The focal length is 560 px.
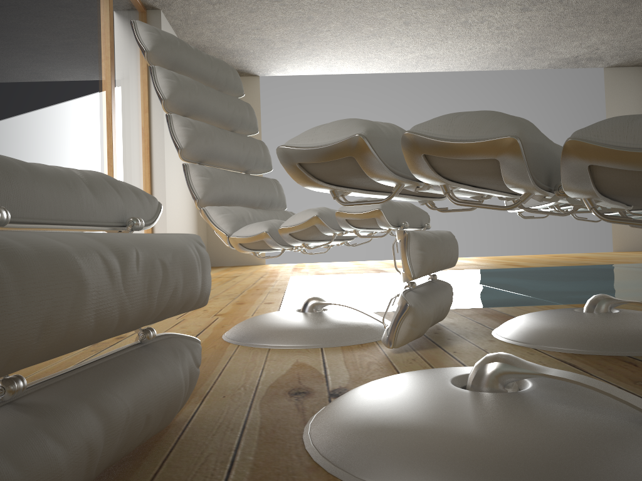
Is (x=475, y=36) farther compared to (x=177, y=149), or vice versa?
(x=475, y=36)

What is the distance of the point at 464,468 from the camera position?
1.97 feet

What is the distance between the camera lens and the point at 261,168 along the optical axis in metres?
2.04

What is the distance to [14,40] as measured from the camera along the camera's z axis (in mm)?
2711

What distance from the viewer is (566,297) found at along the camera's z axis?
238 centimetres

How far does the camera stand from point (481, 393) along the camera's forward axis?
2.48ft

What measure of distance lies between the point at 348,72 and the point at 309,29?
1.61 m

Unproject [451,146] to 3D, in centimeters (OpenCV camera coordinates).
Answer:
(13, -8, 55)

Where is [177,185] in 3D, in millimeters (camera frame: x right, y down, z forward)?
(-1426, -386, 5533)

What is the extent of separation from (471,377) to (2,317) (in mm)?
615

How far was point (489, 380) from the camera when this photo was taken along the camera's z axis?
2.54ft

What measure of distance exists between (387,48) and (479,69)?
63.8 inches

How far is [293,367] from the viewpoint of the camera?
1.24 metres

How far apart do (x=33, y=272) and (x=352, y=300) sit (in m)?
2.18

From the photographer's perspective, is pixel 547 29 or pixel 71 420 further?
pixel 547 29

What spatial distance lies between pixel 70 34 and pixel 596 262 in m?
4.54

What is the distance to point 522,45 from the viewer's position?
6391mm

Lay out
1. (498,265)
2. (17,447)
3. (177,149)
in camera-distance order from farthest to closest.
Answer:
(498,265), (177,149), (17,447)

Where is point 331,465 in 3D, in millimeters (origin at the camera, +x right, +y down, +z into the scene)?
(13, 296, 681)

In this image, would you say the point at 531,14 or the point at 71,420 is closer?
the point at 71,420

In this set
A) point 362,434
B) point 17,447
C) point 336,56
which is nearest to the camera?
point 17,447

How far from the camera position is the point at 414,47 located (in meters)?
6.33

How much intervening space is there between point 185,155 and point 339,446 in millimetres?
1134
